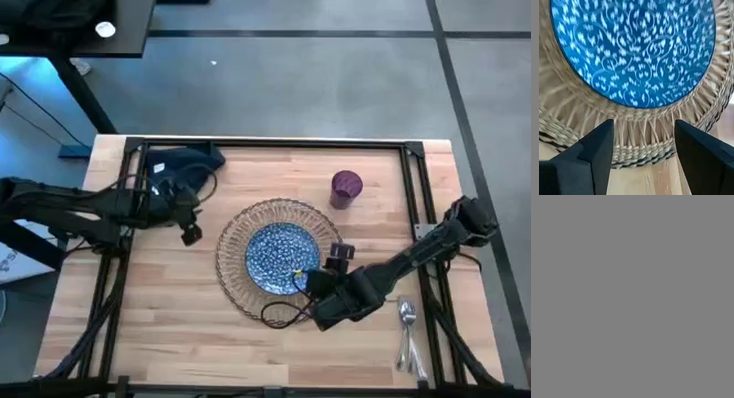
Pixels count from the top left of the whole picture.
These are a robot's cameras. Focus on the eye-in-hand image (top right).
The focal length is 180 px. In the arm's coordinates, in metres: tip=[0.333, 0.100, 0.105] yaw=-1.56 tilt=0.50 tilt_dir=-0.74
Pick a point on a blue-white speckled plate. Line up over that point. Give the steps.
Blue-white speckled plate: pixel (631, 49)
Where the gripper would land: (607, 112)
Error right in the image ≈ 0.026 m
Error up in the image ≈ 0.077 m
Image right, in the arm's axes = (cos(yaw), sin(yaw)) = (cos(-1.56), sin(-1.56)) = (0.011, -1.000)
Image up, in the arm's axes = (-sin(yaw), cos(yaw)) = (1.000, 0.011)
Move = error right · image right + error up · image up = 0.026 · (0.011, -1.000) + 0.077 · (1.000, 0.011) = (0.077, -0.025) m
New position = tip + move = (0.333, 0.100) + (0.077, -0.025) = (0.410, 0.075) m
Distance to move = √(0.077² + (-0.025)²) = 0.081 m
Lined up already (within 0.02 m)? 0.081 ≥ 0.02, so no
